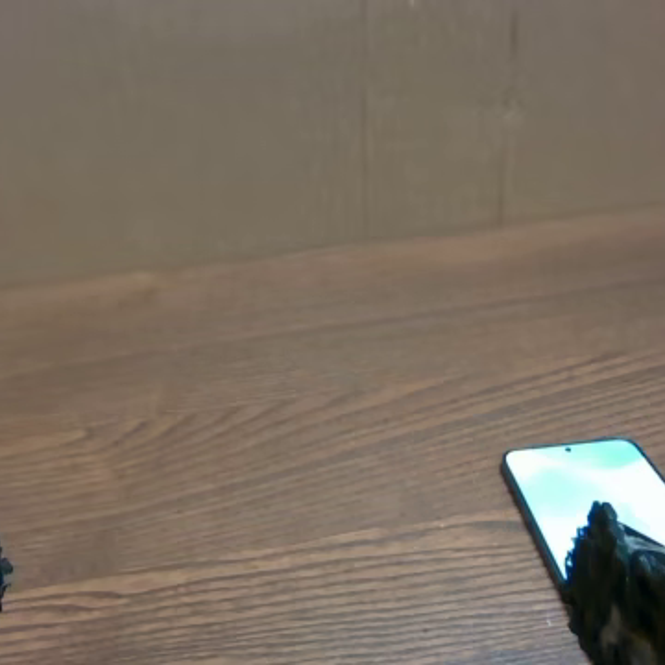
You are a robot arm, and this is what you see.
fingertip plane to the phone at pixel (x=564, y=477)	0.18m
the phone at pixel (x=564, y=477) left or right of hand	right
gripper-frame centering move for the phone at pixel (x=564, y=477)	right by 0.14m and down by 0.13m
